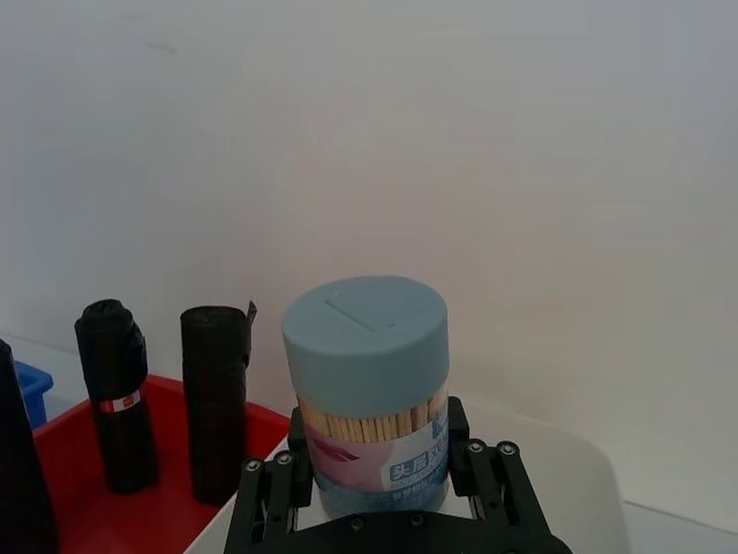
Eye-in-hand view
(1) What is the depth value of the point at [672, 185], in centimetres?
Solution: 31.6 cm
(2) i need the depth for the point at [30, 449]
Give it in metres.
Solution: 0.285 m
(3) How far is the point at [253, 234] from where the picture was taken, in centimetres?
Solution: 43.5 cm
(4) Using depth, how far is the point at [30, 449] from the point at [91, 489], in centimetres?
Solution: 10.8 cm
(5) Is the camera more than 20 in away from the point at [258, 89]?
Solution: nope
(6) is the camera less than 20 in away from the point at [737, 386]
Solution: yep
